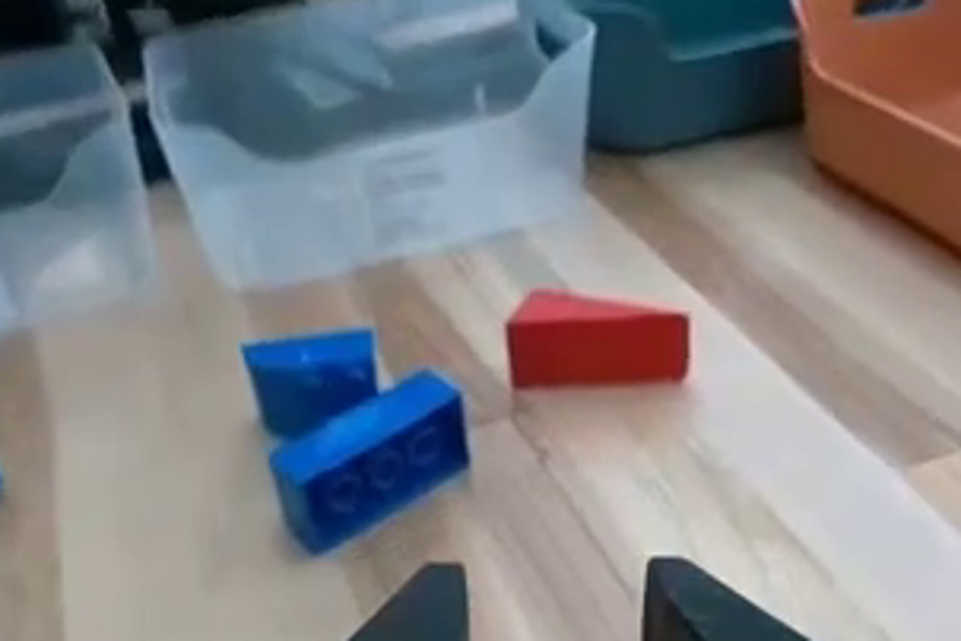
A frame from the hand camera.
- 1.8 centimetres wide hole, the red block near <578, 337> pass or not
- Nope
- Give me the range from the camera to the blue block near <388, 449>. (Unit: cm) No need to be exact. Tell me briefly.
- I'd say 33 centimetres.
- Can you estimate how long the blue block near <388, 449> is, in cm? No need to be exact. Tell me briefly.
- It's about 7 centimetres long.
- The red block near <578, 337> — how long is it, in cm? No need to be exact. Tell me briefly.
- around 6 centimetres
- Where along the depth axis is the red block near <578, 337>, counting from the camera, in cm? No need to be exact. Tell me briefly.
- 37 centimetres or so.
